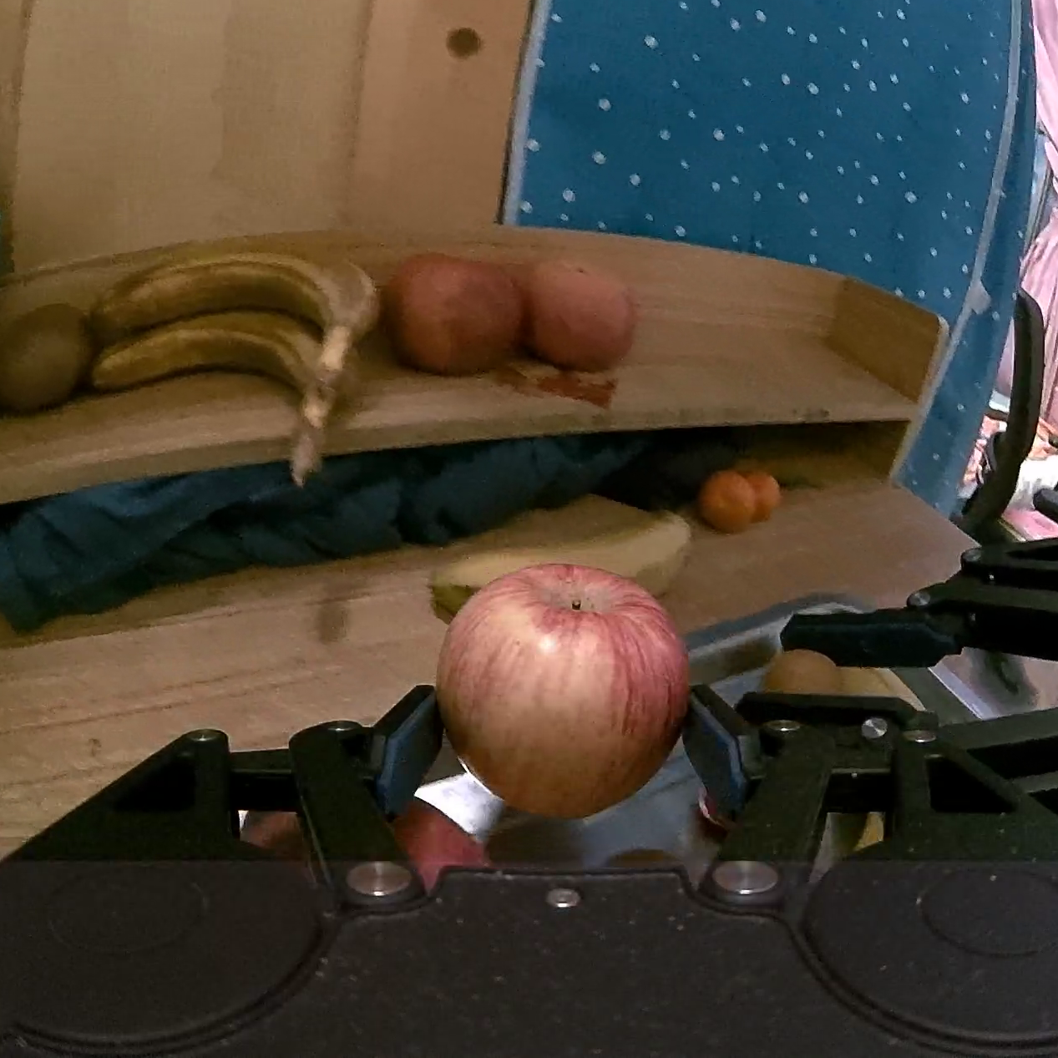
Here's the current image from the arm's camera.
> I'm curious how wide the red apple at column 563, row 671 is. I need it in centimeters. Round it. Don't use digits.
six centimetres
> Which is nearer in depth, the dotted blue sheet at column 837, row 121 or the red apple at column 563, row 671?
the red apple
